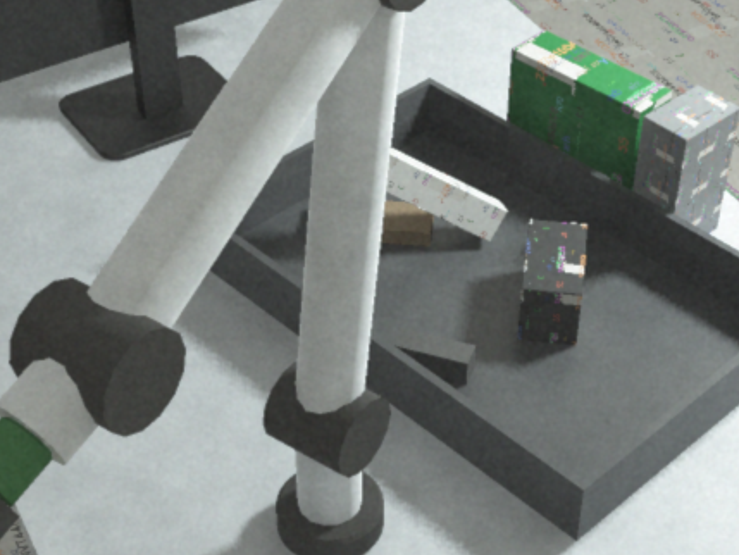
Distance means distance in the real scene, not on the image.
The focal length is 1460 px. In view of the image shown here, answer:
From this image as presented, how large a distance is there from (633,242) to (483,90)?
383 mm

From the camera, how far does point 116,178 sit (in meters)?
1.87

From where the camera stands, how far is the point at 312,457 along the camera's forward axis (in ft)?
4.33

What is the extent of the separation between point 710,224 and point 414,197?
1.208 feet

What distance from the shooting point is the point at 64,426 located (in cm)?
95.2

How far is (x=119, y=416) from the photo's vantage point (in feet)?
3.17

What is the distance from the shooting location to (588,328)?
1.65m

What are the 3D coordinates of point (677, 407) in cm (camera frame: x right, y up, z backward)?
(30.8, -13.0, -145.1)

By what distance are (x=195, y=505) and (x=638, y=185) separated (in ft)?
2.12

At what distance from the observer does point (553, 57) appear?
179.2 cm

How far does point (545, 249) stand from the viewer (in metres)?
1.64

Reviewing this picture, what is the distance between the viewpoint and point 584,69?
5.811 feet

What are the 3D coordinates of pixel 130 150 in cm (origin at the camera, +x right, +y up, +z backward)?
(-30.8, 16.3, -189.8)

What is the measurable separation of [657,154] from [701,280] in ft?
0.51

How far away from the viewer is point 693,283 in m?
1.70

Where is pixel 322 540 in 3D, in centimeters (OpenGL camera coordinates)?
(-4.4, -24.8, -137.7)
